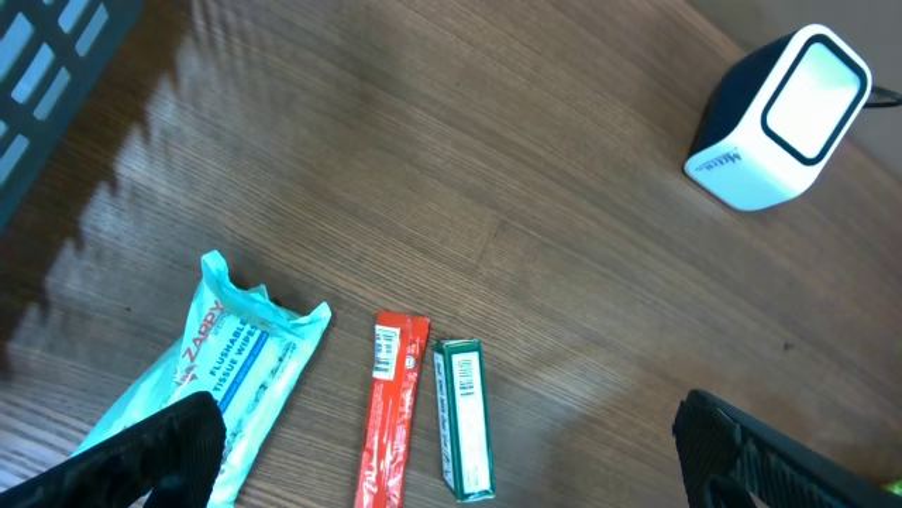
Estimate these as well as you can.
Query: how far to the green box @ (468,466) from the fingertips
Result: Distance is 20.1 cm.
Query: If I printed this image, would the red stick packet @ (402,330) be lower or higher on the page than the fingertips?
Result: The red stick packet @ (402,330) is higher in the image.
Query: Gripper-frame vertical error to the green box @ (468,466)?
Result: You'd move 16.2 cm down.
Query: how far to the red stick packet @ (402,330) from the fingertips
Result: Distance is 20.4 cm.
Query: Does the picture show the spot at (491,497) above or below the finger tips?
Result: In the picture, the spot at (491,497) is below the finger tips.
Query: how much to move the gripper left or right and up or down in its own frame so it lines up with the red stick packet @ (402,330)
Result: You'd move 3.2 cm left and 10.2 cm down.
